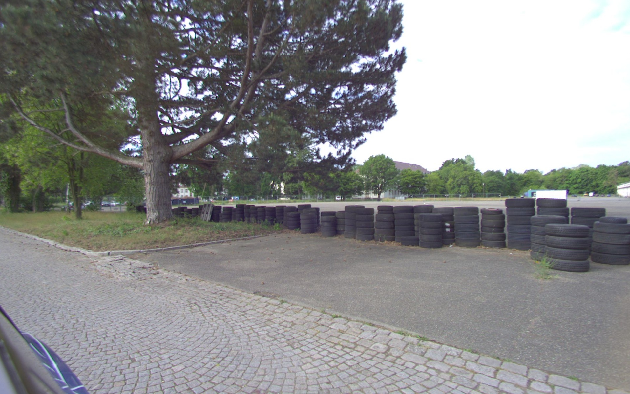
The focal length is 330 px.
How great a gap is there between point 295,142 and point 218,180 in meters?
12.4

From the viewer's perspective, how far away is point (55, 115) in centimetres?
1956

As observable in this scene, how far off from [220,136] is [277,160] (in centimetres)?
466

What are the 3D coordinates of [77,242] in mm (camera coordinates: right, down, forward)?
(-8051, 1556, 11338)

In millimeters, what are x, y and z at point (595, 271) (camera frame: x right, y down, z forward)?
(5163, 1325, 5921)

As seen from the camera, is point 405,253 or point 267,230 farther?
point 267,230

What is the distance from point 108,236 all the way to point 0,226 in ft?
56.4

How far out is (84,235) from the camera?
12.6 meters

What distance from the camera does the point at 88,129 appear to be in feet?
61.6

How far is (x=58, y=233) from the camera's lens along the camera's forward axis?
14.2m

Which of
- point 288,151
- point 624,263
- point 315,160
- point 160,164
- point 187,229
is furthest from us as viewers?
point 315,160

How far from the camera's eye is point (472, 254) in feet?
26.3

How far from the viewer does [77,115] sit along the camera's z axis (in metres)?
17.1

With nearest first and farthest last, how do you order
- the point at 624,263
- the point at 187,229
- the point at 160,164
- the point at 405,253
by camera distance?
the point at 624,263, the point at 405,253, the point at 187,229, the point at 160,164

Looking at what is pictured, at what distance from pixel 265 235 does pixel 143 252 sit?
477 cm

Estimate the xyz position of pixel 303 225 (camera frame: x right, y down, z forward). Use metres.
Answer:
(-0.27, 1.16, 13.45)

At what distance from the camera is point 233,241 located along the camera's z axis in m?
11.5

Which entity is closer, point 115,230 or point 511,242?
point 511,242

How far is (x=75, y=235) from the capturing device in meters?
12.9

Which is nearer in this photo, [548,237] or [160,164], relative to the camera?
[548,237]

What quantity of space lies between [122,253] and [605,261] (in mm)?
11500

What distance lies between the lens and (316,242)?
35.7 feet

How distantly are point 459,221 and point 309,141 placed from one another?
4.81m
